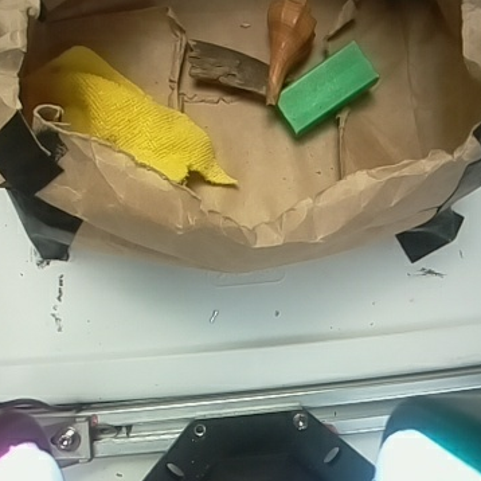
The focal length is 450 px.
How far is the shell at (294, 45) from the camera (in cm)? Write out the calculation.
Actual span ≈ 2.5 cm
Edge pixels: (268, 45), (309, 46)
Span in the image = √((309 − 268)² + (46 − 45)²) = 41 px
Depth = focal length × actual span / span in the image = 450 × 2.5 / 41 = 27.4 cm
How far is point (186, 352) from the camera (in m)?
0.275
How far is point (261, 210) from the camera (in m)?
0.280
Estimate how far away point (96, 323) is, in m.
0.278
